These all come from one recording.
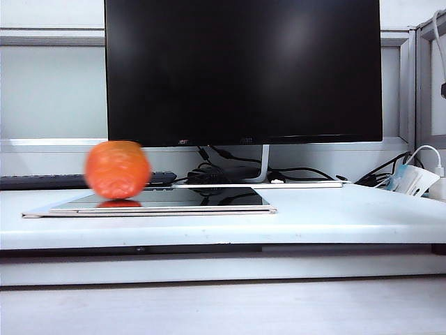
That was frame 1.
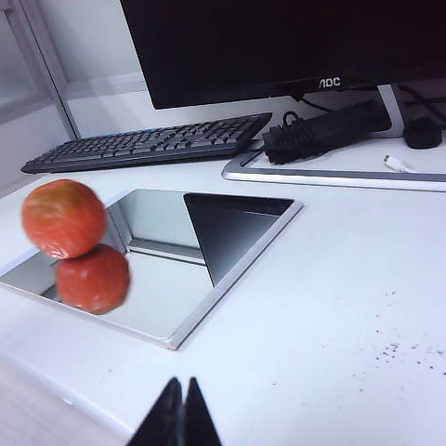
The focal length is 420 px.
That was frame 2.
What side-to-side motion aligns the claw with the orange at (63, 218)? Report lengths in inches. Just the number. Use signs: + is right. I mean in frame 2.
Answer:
-5
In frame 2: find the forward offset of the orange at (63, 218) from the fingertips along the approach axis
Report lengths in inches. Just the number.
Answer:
10
